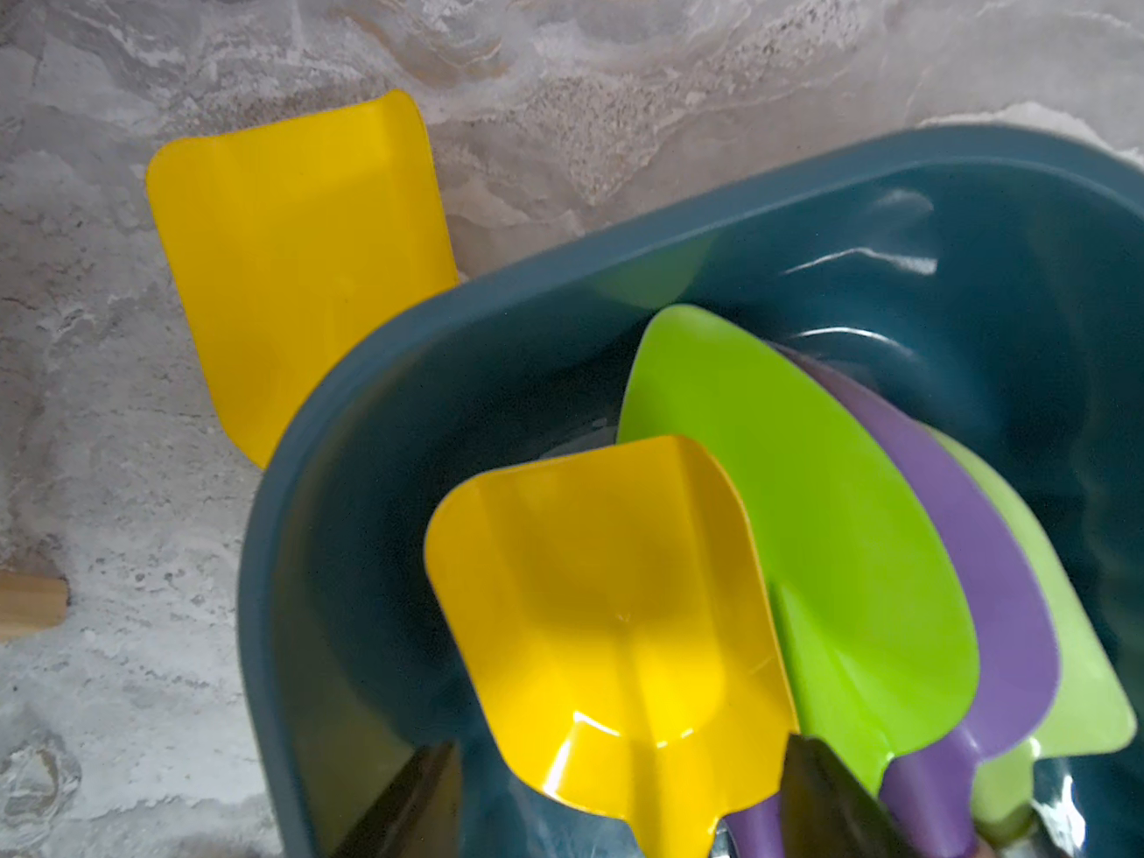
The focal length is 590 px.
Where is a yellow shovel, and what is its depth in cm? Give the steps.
Position in the image: (298, 208)
Endpoints: (186, 314), (447, 231)
Span in pixels = √((447 − 186)² + (314 − 231)²) = 274 px
Physical span ≈ 6.2 cm
Depth = focal length × physical span / span in pixels = 590 × 6.2 / 274 = 13.4 cm
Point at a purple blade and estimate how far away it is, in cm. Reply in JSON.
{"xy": [923, 788], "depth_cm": 11.9}
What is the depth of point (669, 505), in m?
0.107
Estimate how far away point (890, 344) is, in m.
0.141
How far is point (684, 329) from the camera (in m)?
0.110
